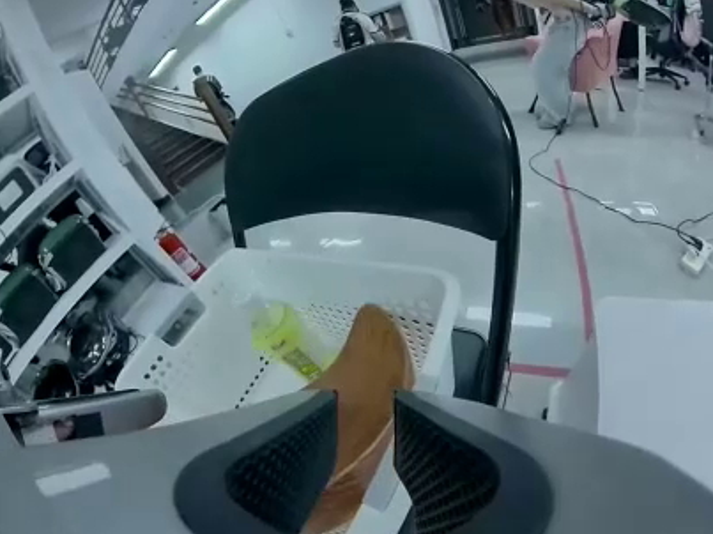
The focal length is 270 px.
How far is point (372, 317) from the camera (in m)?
0.27
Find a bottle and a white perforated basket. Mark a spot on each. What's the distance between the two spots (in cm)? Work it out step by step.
Bottle: at (280, 335), depth ~ 28.9 cm
White perforated basket: at (206, 375), depth ~ 35.4 cm
Offset across the image ~ 17.2 cm
Depth offset = 35.4 - 28.9 = 6.5 cm
Distance = sqrt(offset across the image**2 + depth offset**2) = sqrt(17.2**2 + 6.5**2) = 18.4 cm
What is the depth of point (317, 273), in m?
0.30
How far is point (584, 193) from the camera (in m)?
1.04
